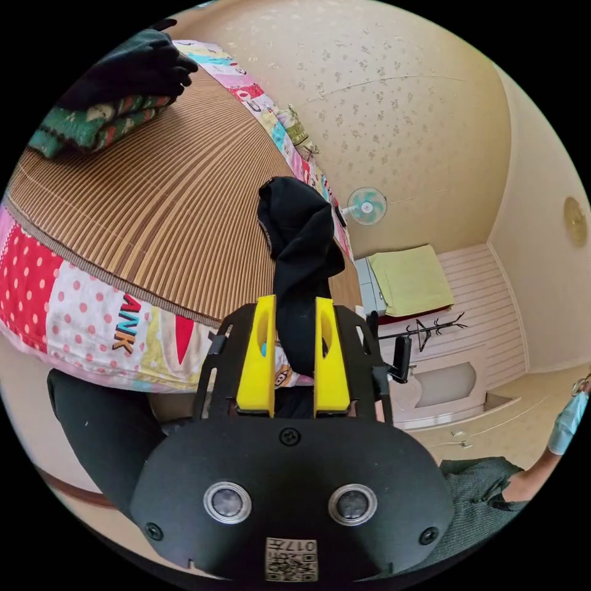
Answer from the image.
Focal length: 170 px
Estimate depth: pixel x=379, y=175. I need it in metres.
1.31 m

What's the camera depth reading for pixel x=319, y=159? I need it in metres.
1.22 m

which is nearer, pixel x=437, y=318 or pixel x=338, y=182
pixel x=338, y=182

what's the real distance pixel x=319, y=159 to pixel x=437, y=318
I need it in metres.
2.40 m

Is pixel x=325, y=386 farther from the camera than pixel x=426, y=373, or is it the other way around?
pixel x=426, y=373

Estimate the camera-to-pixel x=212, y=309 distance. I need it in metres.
0.23 m

